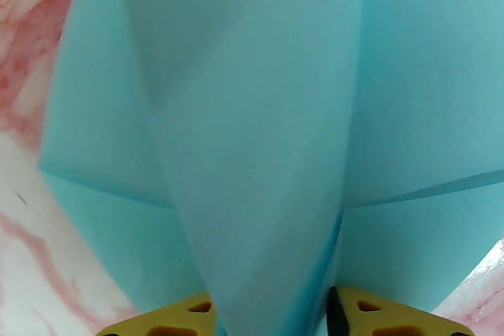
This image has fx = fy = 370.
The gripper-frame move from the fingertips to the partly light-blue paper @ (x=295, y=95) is 0.9 centimeters right, 5.1 centimeters up and 1.0 centimeters forward.
